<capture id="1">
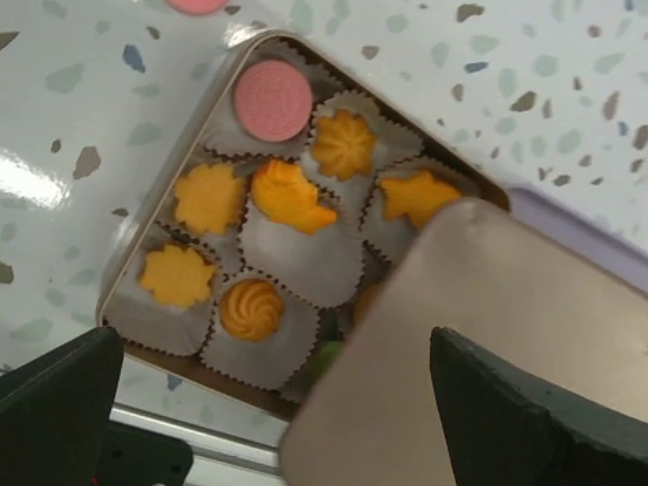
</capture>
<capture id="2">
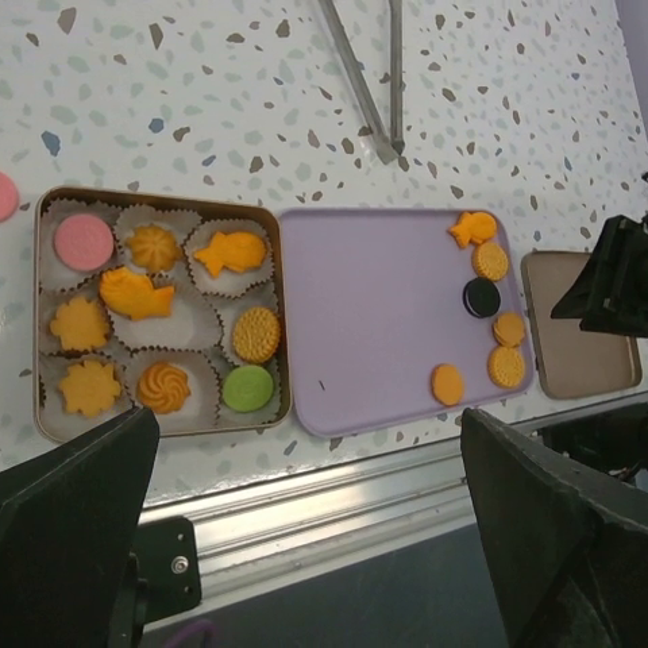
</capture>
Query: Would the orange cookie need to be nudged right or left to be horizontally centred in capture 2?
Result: left
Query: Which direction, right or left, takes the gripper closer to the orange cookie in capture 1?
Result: left
